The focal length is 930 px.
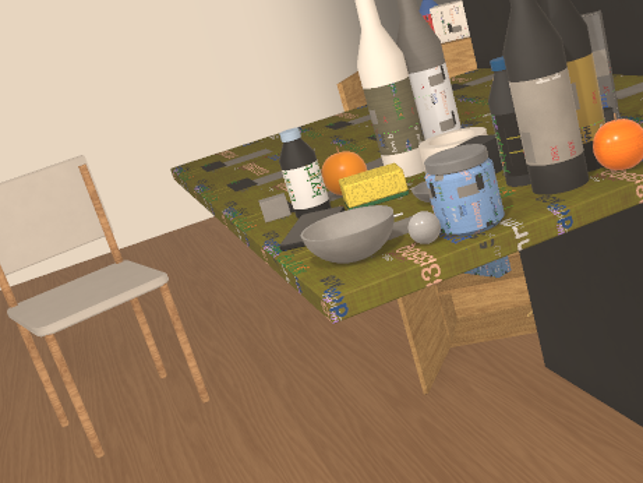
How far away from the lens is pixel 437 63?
1.501 meters

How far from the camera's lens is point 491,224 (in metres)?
1.119

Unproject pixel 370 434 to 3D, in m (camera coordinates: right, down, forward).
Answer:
(0.137, 0.543, 2.590)

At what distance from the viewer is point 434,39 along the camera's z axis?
1.498m

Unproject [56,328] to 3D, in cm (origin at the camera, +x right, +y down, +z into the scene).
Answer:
(-79.1, 26.3, 286.8)

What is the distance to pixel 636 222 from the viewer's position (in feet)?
6.336

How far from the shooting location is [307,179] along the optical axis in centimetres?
141.1

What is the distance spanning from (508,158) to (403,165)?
0.873 feet

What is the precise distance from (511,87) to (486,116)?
61.8cm

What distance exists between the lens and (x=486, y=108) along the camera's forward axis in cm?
186.9

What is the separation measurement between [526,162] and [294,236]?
0.338 meters

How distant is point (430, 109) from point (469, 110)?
1.307ft

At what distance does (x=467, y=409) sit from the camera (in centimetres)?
255.9

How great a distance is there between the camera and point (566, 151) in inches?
45.95

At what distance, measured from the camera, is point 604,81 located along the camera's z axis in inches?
53.09

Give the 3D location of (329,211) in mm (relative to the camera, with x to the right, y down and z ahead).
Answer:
(13, -45, 1395)
